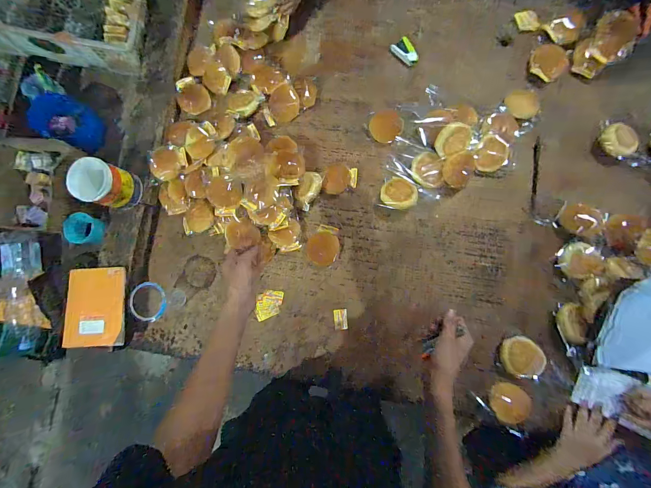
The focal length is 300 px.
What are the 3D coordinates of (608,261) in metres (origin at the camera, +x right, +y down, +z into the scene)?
(0.695, 0.043, 0.738)

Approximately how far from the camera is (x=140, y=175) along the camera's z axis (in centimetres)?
86.5

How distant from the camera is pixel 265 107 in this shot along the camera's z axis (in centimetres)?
89.7

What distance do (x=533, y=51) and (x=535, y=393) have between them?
2.984 ft

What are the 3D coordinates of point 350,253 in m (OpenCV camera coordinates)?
(0.071, 0.027, 0.848)

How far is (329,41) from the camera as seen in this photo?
0.899m

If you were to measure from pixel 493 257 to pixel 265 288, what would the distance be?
0.634m

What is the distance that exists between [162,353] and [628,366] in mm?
1359

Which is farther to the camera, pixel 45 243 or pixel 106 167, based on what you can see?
pixel 45 243

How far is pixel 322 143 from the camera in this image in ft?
2.915

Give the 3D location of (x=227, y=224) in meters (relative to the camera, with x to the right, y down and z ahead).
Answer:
(-0.266, -0.054, 0.813)

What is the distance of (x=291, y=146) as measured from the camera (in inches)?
33.55

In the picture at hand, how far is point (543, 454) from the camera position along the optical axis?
73.0 cm

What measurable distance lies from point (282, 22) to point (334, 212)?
21.75 inches

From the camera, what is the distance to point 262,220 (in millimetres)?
800

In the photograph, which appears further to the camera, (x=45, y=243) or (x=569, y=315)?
(x=45, y=243)

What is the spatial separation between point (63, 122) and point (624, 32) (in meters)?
1.539

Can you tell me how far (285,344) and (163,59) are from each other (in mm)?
923

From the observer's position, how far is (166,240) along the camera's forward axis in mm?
890

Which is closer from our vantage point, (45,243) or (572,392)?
(572,392)

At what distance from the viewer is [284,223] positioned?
797 mm
